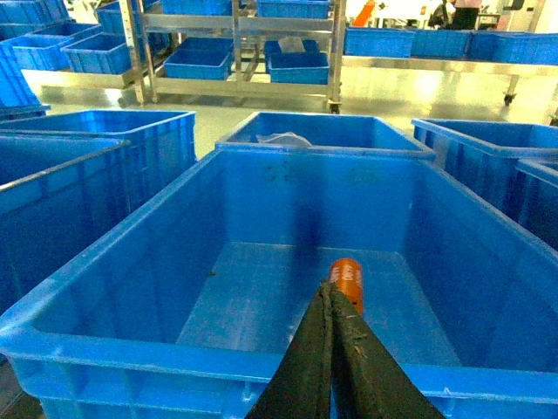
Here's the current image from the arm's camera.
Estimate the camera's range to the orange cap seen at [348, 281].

Around 0.424 meters.

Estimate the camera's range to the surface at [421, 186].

Around 0.498 meters.

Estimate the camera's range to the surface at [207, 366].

Around 0.142 meters.

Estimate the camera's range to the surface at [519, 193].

Around 0.530 meters.

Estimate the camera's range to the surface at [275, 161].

Around 0.529 meters.

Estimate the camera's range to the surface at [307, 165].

Around 0.529 meters.

